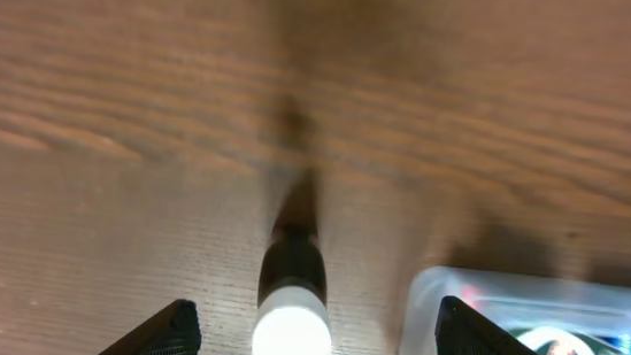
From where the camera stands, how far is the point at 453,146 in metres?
0.24

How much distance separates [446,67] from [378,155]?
0.07 meters

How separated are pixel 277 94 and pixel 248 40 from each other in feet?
0.12

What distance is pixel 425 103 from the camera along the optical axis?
24.2 cm

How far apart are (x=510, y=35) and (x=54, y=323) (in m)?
0.35

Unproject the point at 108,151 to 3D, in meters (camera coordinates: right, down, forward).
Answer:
(-0.131, -0.017, 0.233)

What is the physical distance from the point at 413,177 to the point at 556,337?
0.377 ft

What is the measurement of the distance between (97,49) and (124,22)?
2.4cm

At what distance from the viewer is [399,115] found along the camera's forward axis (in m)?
0.24

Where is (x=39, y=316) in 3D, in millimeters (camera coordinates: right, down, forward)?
(-181, 91, 237)

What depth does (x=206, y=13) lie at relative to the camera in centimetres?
23.1

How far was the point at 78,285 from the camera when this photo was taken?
237mm

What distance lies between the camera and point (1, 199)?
0.23 meters

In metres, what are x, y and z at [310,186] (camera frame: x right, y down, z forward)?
(-0.003, 0.006, 0.241)

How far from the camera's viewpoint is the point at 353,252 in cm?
24.5

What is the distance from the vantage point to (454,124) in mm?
243

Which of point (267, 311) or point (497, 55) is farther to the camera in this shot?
point (497, 55)

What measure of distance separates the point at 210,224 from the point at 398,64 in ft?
0.52

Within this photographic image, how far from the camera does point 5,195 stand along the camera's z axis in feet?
0.76

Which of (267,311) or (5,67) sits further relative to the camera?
(5,67)

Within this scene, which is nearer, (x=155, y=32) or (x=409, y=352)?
(x=155, y=32)
